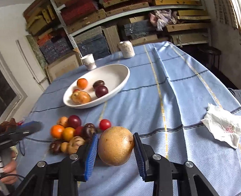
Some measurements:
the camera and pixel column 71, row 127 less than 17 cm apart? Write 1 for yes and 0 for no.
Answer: 0
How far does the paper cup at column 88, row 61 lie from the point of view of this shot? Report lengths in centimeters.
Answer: 59 cm
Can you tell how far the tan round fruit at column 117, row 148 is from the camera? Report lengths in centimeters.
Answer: 11 cm
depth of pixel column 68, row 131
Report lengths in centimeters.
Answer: 24 cm
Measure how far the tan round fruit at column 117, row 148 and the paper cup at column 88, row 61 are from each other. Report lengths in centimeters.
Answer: 57 cm
